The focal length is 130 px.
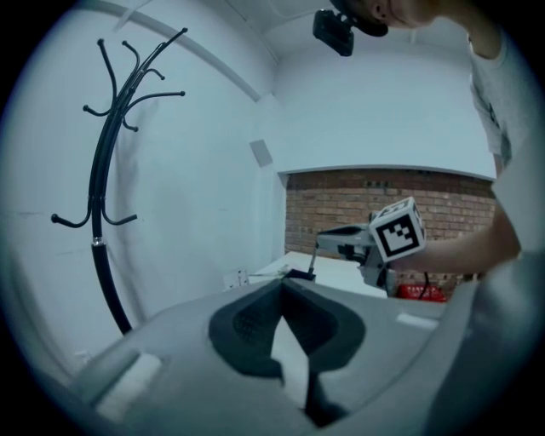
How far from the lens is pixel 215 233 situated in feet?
2.470

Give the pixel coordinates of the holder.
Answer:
[298,275]

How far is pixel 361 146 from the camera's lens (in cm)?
72.6

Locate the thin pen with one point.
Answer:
(314,260)

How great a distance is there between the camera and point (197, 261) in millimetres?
648

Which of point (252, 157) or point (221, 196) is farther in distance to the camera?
point (252, 157)

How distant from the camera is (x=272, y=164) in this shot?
1.014 meters

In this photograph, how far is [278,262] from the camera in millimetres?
743

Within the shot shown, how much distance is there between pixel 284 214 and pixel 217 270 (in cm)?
73.7

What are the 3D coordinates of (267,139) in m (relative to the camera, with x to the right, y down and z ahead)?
(-0.070, -0.609, 0.926)

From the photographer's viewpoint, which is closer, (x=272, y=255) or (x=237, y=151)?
(x=237, y=151)

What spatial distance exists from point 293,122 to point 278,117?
15.3 cm

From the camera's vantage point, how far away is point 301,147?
945mm

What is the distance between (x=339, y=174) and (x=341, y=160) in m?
0.167

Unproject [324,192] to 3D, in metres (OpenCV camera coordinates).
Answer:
(0.401, -0.191, 1.017)

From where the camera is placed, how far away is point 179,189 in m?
0.556

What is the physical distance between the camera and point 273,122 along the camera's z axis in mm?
963

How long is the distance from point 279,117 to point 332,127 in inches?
20.09
